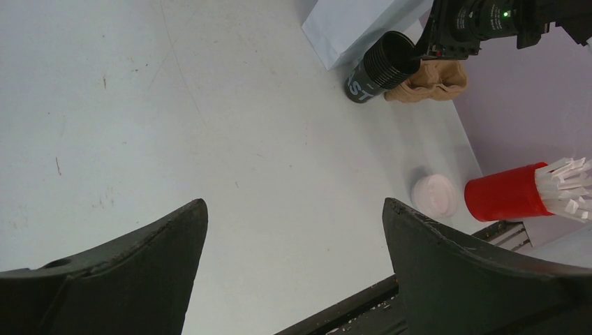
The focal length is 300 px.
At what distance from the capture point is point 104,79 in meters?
0.448

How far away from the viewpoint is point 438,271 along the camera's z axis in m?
0.090

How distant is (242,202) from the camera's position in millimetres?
485

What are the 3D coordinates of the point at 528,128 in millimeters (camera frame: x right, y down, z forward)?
(559, -97, 721)

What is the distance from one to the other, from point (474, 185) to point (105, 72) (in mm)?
778

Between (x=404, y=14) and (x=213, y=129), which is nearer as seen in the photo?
(x=213, y=129)

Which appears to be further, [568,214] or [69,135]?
[568,214]

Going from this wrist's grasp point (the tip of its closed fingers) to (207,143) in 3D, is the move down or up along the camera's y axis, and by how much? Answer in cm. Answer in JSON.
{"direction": "up", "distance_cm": 5.9}

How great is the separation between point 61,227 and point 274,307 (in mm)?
312

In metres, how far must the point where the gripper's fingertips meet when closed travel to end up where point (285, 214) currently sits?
0.367

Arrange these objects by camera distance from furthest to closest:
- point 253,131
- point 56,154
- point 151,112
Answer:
point 253,131, point 151,112, point 56,154

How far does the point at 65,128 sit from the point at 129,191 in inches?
4.74

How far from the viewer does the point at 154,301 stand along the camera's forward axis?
0.094 metres

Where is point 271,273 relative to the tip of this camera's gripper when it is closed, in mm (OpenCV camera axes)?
(-40, 148, 325)

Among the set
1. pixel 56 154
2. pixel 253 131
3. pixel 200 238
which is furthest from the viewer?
pixel 253 131

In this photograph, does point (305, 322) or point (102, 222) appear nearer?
point (102, 222)

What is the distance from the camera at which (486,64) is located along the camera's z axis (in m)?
0.771

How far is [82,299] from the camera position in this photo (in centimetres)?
6.3

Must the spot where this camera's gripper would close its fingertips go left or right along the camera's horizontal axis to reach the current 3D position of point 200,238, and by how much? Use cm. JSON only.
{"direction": "left", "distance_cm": 4.3}

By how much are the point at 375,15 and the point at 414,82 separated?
23.8 centimetres

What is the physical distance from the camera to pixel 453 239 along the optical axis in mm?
91

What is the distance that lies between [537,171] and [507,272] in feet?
2.241

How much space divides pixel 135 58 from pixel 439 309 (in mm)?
536

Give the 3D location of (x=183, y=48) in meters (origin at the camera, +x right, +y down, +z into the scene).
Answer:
(-0.197, -0.208, 0.515)

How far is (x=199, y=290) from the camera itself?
0.425 metres

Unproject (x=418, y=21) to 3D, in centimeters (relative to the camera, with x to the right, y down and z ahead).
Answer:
(33.9, -41.1, 83.4)

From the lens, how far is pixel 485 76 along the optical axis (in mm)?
779
